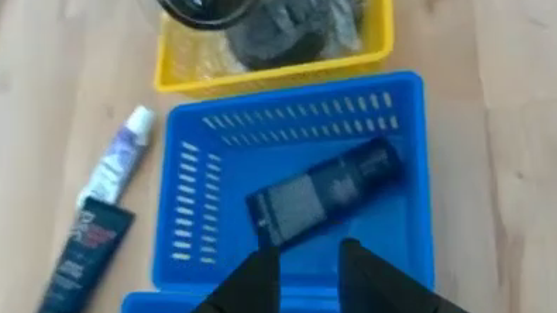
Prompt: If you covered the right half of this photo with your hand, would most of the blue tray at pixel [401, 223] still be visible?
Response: No

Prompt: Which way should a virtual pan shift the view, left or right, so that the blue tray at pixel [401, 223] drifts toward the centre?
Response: Right

